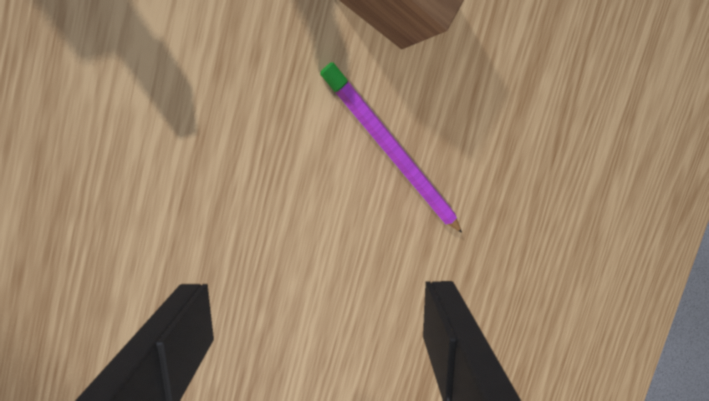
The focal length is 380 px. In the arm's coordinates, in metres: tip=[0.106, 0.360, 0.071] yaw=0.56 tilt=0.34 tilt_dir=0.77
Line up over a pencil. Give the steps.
Pencil: at (388, 143)
Going straight down, the gripper lands at: (273, 232)
Offset right in the picture: about 0.064 m
Offset up in the picture: about 0.047 m
Picture right, in the arm's axes = (cos(yaw), sin(yaw)) = (cos(0.56), sin(0.56)) = (0.847, 0.531)
Picture up, in the arm's axes = (-sin(yaw), cos(yaw)) = (-0.531, 0.847)
Move = offset right * picture right + offset up * picture up = 0.064 * (0.847, 0.531) + 0.047 * (-0.531, 0.847) = (0.029, 0.074) m
New position = tip + move = (0.106, 0.360) + (0.029, 0.074) = (0.135, 0.434) m
Distance to move = sqrt(0.029^2 + 0.074^2) = 0.079 m
Already lined up (within 0.02 m)? 0.079 >= 0.02, so no
